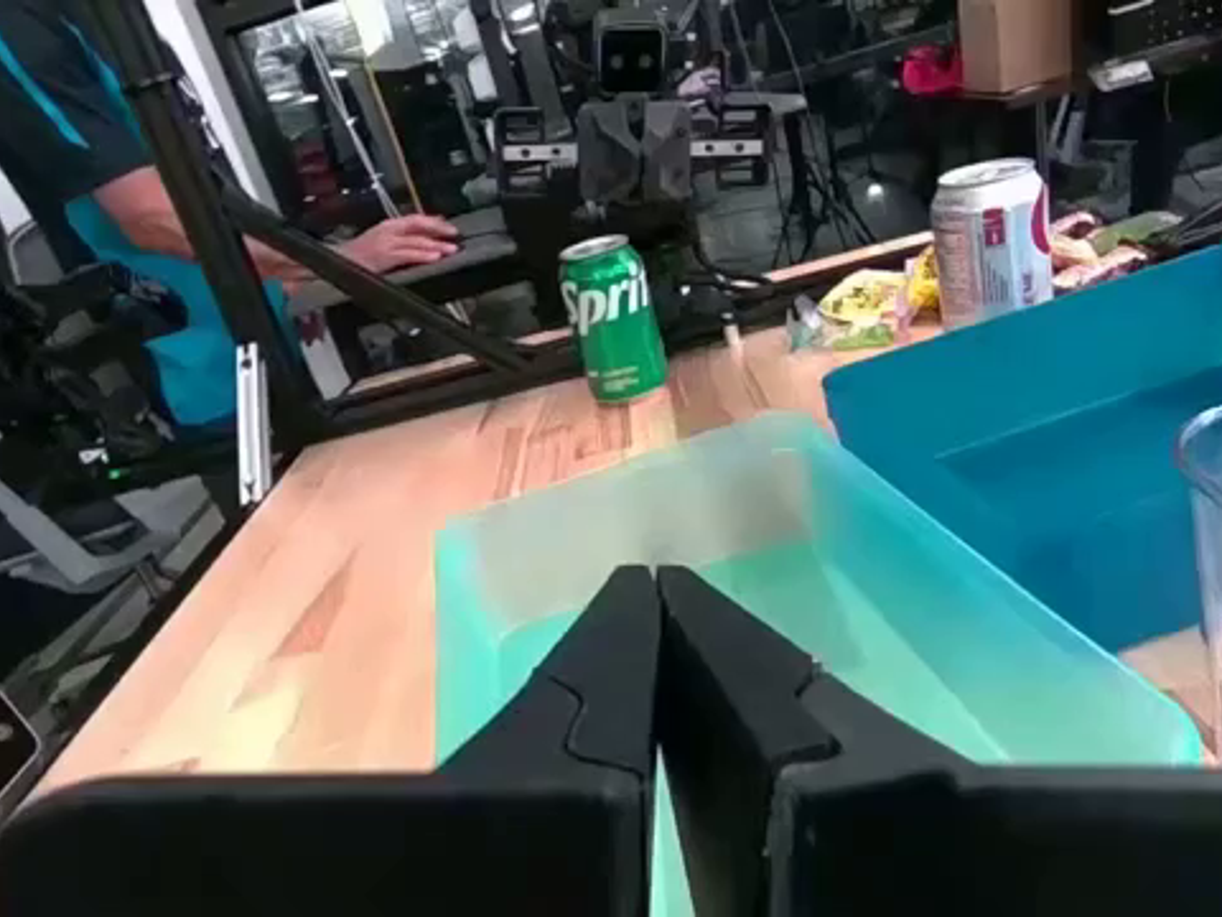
Query: How long is the green can located at (604,276) in actual size?
A) 67 millimeters
B) 122 millimeters
C) 220 millimeters
Result: B
Query: Looking at the picture, what's the actual width of the green can located at (604,276)?
A) 133 millimeters
B) 88 millimeters
C) 38 millimeters
D) 58 millimeters
Result: D
